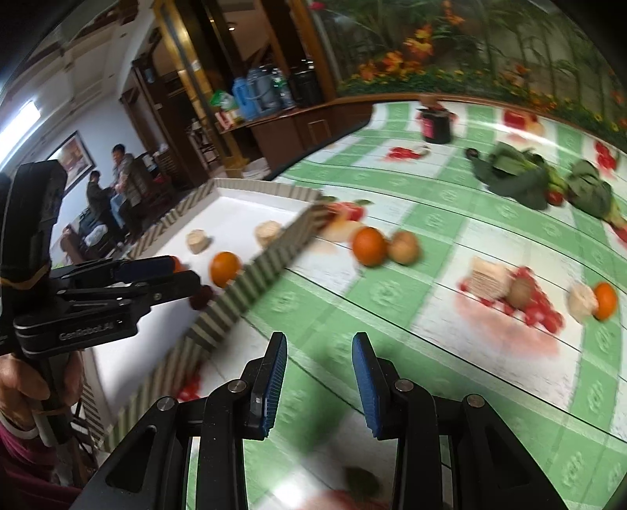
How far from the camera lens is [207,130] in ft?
5.926

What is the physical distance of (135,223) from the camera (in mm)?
2440

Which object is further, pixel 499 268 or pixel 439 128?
pixel 439 128

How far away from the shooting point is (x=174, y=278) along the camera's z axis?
143 mm

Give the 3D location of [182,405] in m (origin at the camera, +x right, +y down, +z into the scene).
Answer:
(-0.048, 0.046, 0.069)

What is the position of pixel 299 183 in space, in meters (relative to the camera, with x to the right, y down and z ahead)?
(-0.024, -0.144, 0.345)

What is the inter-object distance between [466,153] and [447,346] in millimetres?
305

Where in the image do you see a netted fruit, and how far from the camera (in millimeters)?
(490, 279), 131 millimeters

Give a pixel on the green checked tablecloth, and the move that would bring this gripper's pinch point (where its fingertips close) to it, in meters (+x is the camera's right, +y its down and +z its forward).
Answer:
[451, 373], offset (0.081, 0.020, -0.008)

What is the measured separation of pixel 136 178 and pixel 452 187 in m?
3.063

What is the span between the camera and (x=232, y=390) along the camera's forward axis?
7.5 cm

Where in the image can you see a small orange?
[606, 300]

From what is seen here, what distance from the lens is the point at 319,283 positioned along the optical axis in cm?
20.1

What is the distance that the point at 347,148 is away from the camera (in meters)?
0.403

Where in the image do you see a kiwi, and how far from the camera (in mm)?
(521, 292), 117 mm

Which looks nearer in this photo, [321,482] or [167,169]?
[321,482]

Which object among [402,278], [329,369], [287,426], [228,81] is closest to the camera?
[287,426]

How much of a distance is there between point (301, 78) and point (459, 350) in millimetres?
1483

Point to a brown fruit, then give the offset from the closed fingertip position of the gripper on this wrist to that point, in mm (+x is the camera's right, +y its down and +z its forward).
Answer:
(404, 246), offset (65, -61, 42)

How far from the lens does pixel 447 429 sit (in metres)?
0.060

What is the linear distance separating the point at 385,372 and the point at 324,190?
0.272 m

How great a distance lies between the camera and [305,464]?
0.355ft
